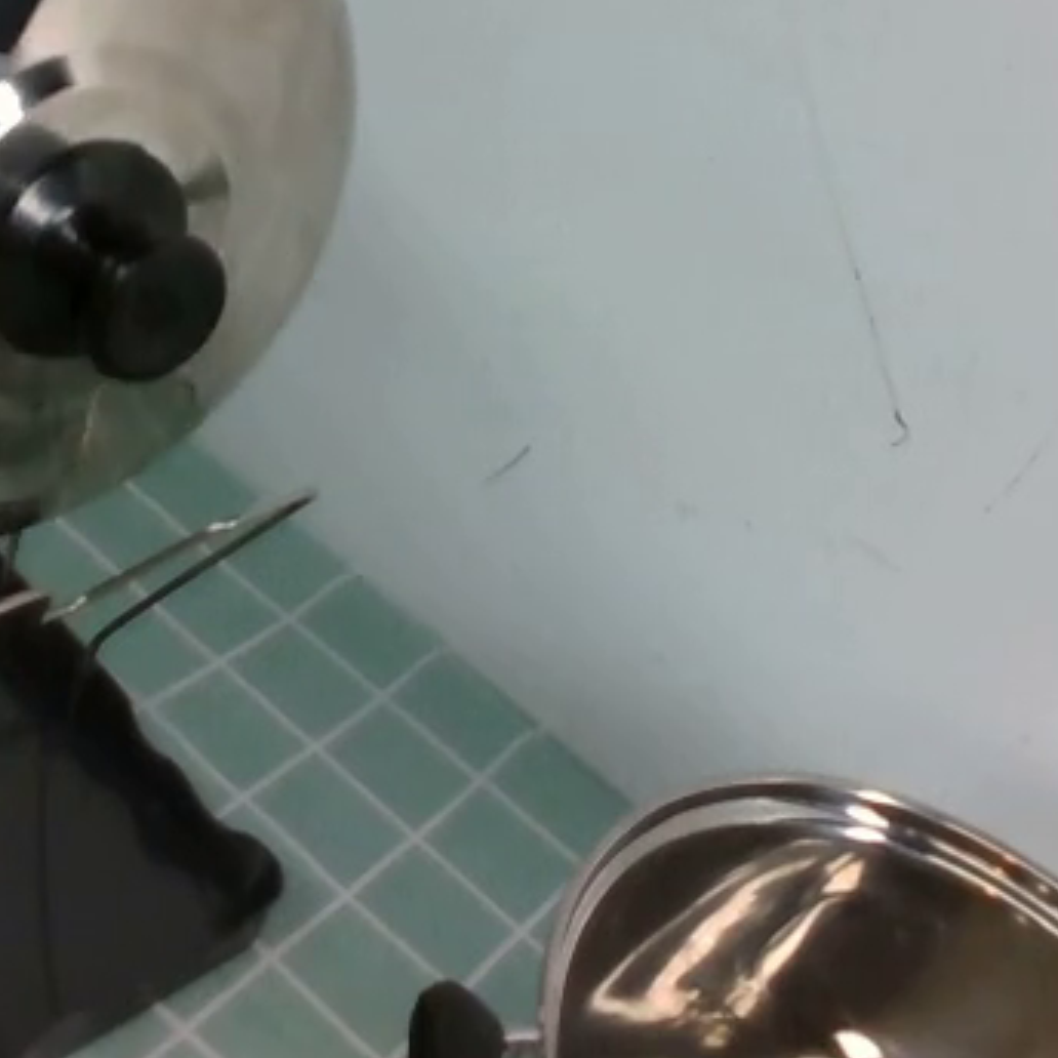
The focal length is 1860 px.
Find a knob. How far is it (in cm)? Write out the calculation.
Location: (96, 269)
Endpoints: (22, 189), (189, 357)
Size in the image = sqrt((189 - 22)^2 + (357 - 189)^2) = 237 px
Actual size: about 5.9 cm
Depth = focal length * actual size / size in the image = 1860 * 5.9 / 237 = 46.3 cm
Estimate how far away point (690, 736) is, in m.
0.683
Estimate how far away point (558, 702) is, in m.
0.711
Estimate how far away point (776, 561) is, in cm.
63.8
